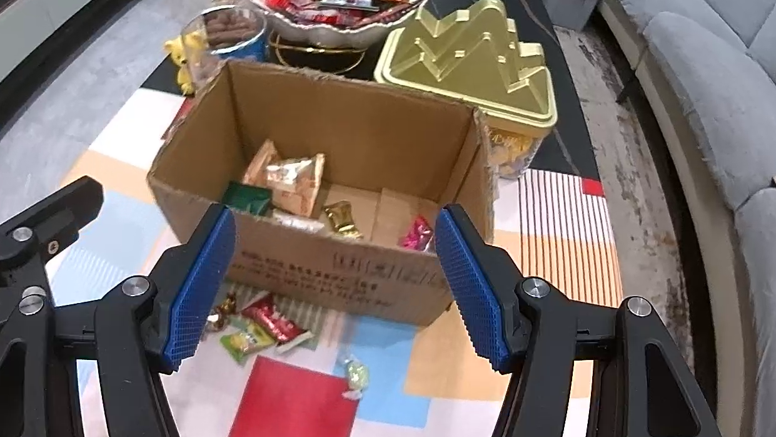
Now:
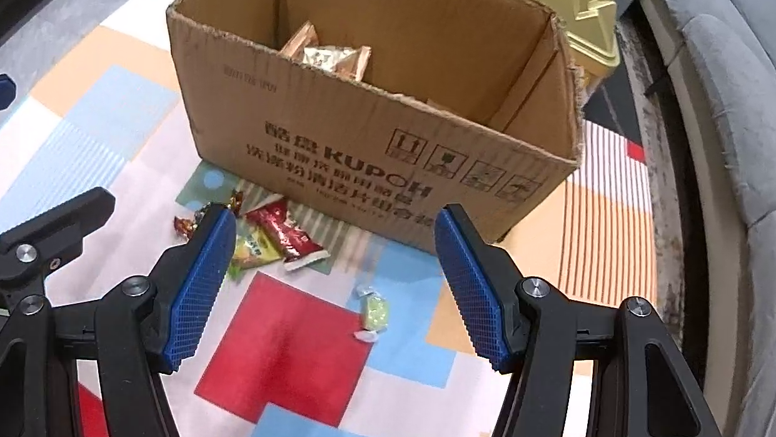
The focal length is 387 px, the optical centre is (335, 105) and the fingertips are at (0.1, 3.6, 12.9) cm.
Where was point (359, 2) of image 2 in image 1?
[308, 118]
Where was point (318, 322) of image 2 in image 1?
[312, 388]
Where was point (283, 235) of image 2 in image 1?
[273, 325]
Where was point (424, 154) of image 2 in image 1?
[362, 265]
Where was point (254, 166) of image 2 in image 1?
[240, 274]
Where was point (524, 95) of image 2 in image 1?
[460, 181]
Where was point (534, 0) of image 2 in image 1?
[457, 99]
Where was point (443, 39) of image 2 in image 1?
[384, 142]
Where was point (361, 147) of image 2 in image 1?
[315, 263]
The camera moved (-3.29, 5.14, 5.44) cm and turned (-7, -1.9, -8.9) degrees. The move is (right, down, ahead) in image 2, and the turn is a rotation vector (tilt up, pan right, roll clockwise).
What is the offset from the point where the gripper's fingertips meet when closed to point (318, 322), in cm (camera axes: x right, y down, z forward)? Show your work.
Same point in image 1: (312, 388)
Lens distortion: too large to triangulate
Estimated depth ≈ 23.7 cm
Right of the camera ≈ -1.2 cm
Down from the camera ≈ 15.0 cm
Offset = (right, down, depth) − fingertips = (-1.2, 15.0, 23.7) − (0.1, 3.6, 12.9) = (-1.3, 11.4, 10.8) cm
Between the fingers? no
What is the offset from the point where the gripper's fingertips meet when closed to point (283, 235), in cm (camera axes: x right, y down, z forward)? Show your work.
Same point in image 1: (273, 325)
Lens distortion: too large to triangulate
Estimated depth ≈ 25.8 cm
Right of the camera ≈ -3.6 cm
Down from the camera ≈ 9.1 cm
Offset = (right, down, depth) − fingertips = (-3.6, 9.1, 25.8) − (0.1, 3.6, 12.9) = (-3.7, 5.5, 12.9) cm
Between the fingers? no
